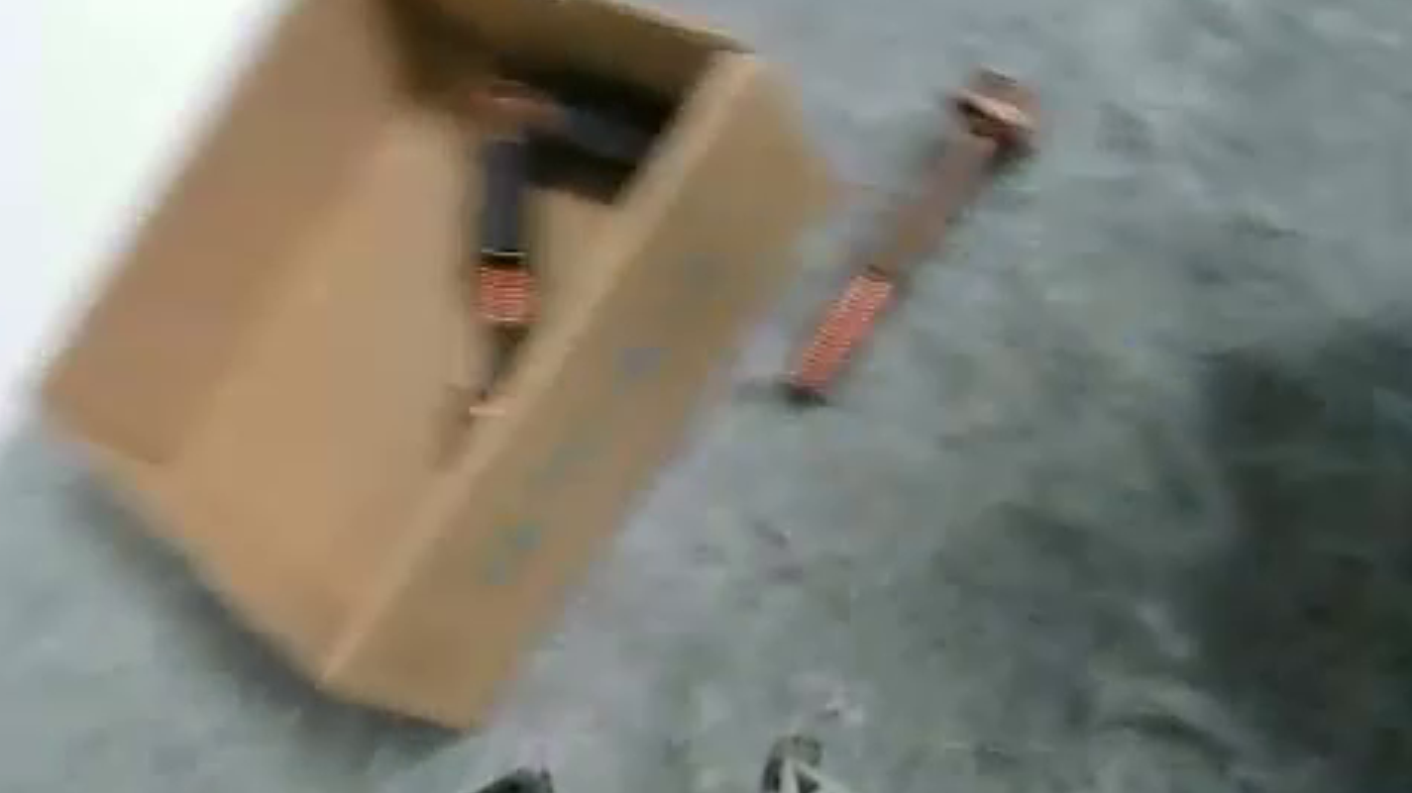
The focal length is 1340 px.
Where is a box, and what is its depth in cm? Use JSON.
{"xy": [408, 467], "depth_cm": 35.3}
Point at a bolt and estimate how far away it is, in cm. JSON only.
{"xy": [905, 236], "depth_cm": 29.5}
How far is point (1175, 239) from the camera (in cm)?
26.4
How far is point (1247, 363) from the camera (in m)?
0.249
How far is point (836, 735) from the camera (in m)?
0.270
